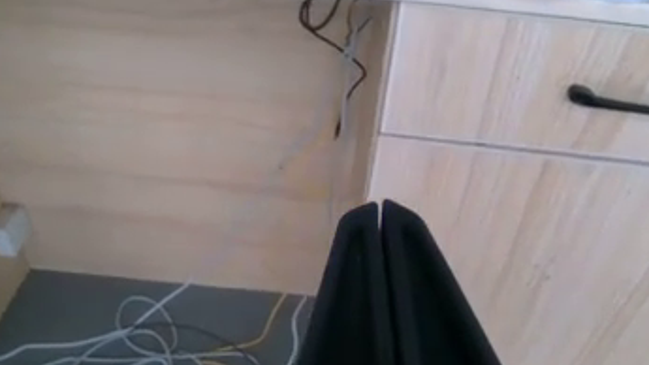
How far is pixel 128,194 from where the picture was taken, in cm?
127.1 centimetres.
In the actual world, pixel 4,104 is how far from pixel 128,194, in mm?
272 millimetres.
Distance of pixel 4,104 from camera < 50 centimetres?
No.
